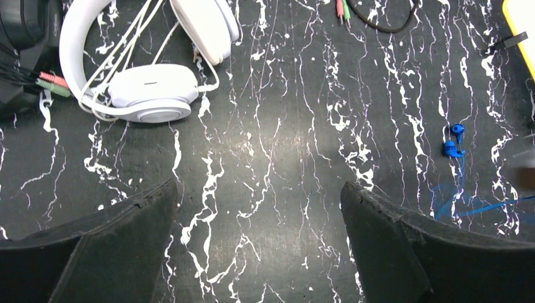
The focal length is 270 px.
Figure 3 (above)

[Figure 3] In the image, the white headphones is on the left.
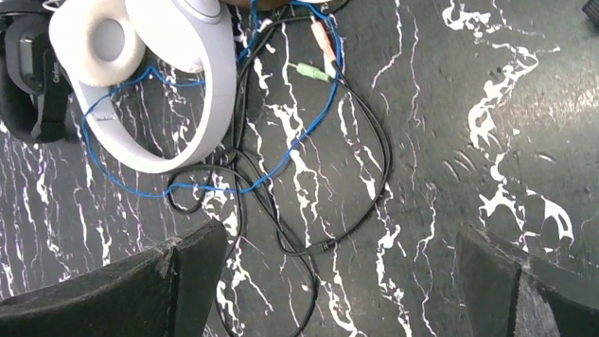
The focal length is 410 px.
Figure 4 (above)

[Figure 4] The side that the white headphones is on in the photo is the left.
